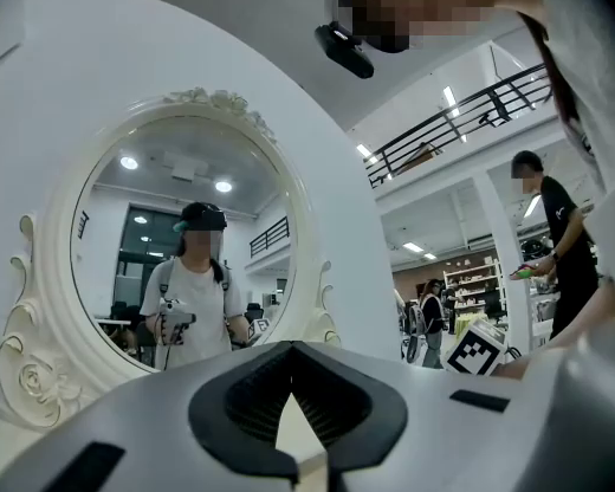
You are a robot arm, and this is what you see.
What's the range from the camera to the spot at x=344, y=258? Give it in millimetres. about 548 mm
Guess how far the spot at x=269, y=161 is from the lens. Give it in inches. about 18.4 in
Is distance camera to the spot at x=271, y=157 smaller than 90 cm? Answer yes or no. yes
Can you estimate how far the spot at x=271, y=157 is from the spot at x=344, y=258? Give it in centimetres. about 36.5 cm
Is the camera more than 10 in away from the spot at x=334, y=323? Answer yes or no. yes
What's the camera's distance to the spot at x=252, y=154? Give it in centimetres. about 45.6 cm
